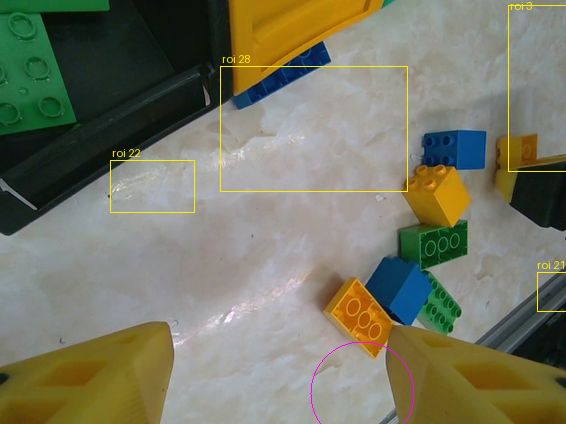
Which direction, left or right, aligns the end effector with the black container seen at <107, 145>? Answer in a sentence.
Compared with the jaws, the black container seen at <107, 145> is off to the left.
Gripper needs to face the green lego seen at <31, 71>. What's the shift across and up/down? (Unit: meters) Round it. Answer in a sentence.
Lining up the fingers on the green lego seen at <31, 71> means moving them 0.11 m to the left and 0.06 m up.
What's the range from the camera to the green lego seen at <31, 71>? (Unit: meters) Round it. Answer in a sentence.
From the lens, the green lego seen at <31, 71> is about 0.15 m away.
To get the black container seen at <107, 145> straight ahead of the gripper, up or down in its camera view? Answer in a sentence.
To aim directly at the black container seen at <107, 145>, the end effector must shift, in its own camera frame, up.
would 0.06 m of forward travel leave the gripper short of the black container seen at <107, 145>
Yes
